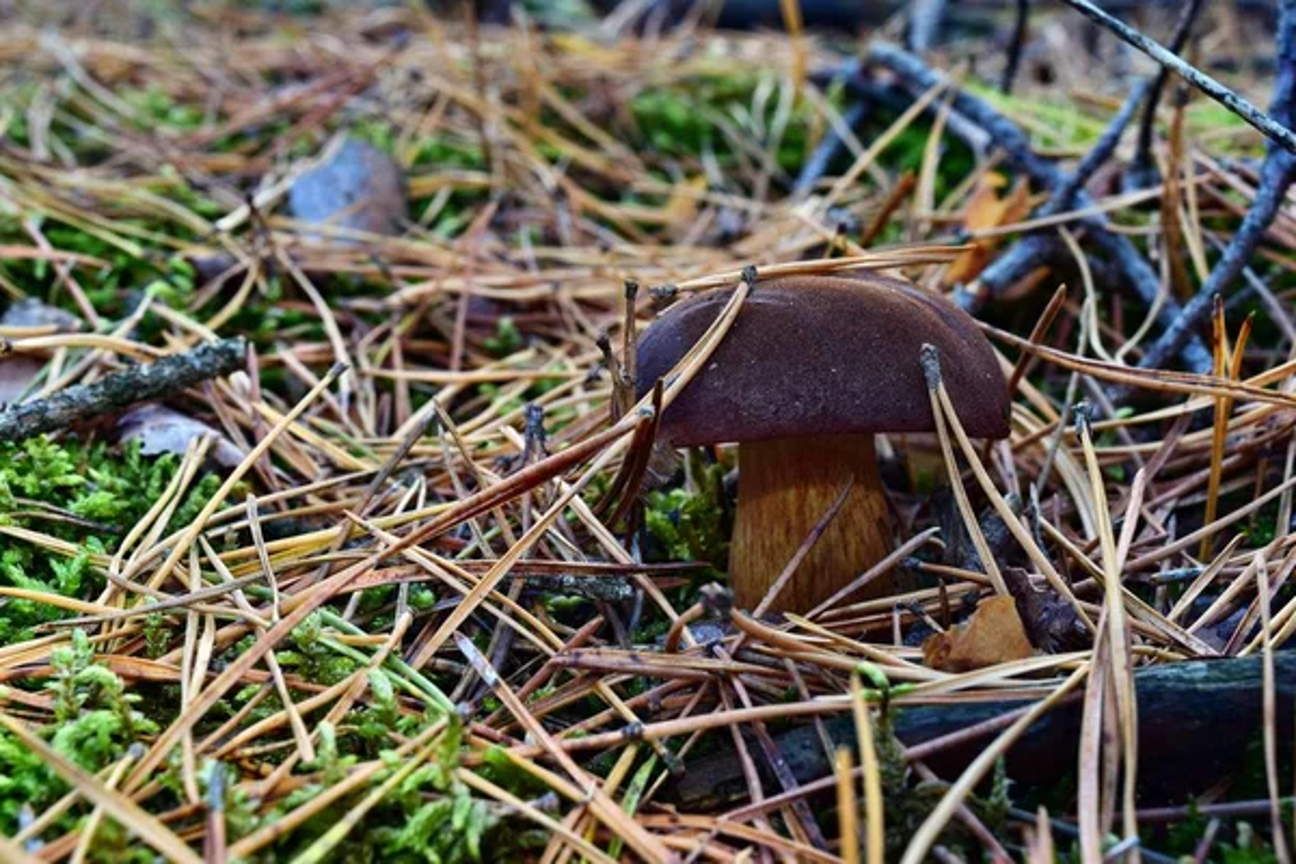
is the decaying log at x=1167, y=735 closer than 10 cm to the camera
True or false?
false

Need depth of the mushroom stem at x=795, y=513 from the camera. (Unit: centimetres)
26.3 cm

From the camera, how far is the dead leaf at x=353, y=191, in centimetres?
39.7 cm

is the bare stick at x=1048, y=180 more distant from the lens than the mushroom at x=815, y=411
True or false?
true

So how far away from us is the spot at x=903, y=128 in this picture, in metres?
0.417 m

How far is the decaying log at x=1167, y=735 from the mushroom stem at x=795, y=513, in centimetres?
7.2 cm

